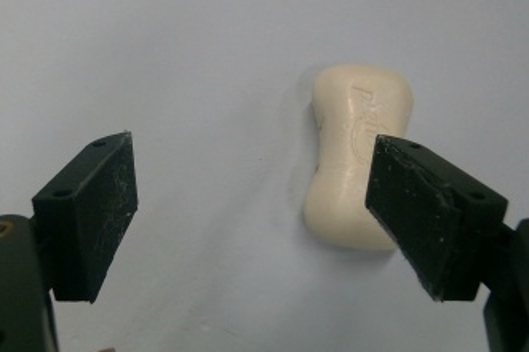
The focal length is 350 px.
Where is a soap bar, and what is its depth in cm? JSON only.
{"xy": [363, 98], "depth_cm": 16.7}
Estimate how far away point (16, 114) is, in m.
0.197
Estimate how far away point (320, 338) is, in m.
0.168
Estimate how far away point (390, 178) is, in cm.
9.7
